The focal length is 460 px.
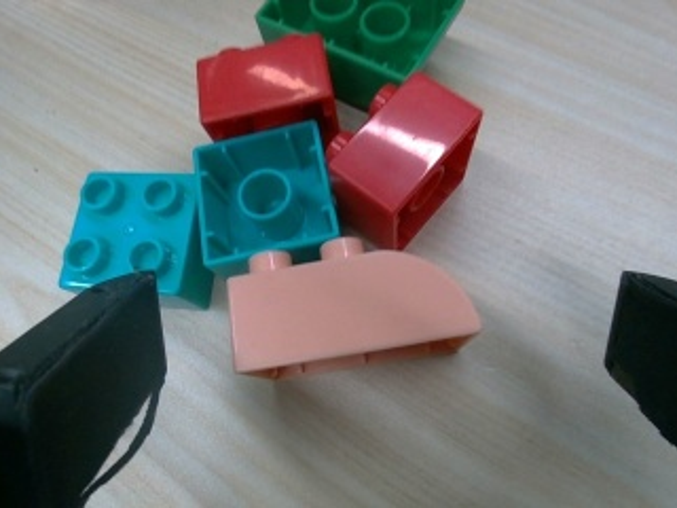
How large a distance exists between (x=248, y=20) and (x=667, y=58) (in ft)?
0.433

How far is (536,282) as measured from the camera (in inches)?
4.66

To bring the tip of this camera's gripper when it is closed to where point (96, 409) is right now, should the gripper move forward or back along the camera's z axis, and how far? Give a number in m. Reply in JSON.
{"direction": "back", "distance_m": 0.046}

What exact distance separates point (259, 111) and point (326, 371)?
0.215ft

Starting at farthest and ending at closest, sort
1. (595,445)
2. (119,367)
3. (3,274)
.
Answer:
1. (3,274)
2. (595,445)
3. (119,367)

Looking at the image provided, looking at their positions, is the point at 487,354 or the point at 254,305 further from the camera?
the point at 487,354

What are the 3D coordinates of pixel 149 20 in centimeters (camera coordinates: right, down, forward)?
(-6.7, -8.3, 16.2)

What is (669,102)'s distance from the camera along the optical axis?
12.9cm

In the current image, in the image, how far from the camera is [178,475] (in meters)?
0.114

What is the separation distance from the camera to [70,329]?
0.213ft

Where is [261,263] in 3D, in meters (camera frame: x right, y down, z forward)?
(-0.017, 0.002, 0.100)

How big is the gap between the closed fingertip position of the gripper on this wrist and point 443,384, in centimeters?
2.8

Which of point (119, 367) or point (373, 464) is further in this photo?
point (373, 464)

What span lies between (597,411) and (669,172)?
6.8cm

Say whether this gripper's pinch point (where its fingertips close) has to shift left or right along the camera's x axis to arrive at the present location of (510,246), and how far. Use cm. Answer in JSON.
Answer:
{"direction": "right", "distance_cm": 3.6}

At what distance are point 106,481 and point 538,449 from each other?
0.104m

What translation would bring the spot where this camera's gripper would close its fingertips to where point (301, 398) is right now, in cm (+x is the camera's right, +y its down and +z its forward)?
(-1.9, 2.8, 0.4)

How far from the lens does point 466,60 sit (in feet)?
0.465

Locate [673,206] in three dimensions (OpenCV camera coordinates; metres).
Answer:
(0.089, -0.013, 0.120)

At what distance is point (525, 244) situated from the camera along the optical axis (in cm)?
12.2

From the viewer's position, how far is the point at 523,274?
119 mm

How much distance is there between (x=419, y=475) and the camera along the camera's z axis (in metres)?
0.107

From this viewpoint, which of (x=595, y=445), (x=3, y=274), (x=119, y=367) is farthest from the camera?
(x=3, y=274)

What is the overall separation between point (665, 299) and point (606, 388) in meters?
0.045

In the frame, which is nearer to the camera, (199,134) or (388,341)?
(388,341)

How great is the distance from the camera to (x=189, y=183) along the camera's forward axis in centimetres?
11.7

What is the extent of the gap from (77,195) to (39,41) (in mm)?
68
